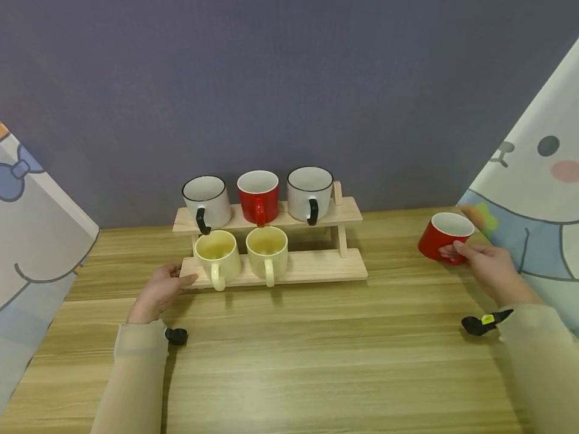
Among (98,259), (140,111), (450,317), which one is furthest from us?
(98,259)

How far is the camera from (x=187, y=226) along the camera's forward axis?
21.93 inches

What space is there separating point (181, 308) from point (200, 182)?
295 mm

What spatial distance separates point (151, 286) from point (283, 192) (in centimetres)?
33.6

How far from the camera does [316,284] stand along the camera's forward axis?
1.980ft

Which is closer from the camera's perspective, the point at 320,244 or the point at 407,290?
the point at 407,290

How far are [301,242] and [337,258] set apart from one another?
0.454 feet

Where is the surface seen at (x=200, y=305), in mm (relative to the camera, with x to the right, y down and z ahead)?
(-188, 208, 557)

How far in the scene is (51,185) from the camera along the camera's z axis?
1.774 ft

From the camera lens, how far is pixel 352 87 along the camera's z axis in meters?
0.47

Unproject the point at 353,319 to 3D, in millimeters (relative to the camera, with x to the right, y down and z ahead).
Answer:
(122, 218, 541)

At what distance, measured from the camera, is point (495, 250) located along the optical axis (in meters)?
0.56

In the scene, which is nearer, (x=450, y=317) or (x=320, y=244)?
(x=450, y=317)

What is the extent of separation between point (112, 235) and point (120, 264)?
0.390 feet

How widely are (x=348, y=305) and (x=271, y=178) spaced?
0.32 meters

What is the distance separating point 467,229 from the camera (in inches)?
24.03

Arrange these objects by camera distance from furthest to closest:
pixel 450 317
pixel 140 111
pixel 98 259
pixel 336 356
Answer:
pixel 98 259, pixel 450 317, pixel 336 356, pixel 140 111

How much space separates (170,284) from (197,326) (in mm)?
111

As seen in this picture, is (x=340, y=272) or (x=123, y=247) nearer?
(x=340, y=272)

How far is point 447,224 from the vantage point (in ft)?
2.02

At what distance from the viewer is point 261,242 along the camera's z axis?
0.57 metres

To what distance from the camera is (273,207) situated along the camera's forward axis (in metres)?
0.56

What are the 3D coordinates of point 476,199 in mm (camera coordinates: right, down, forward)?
(470, -50, 753)
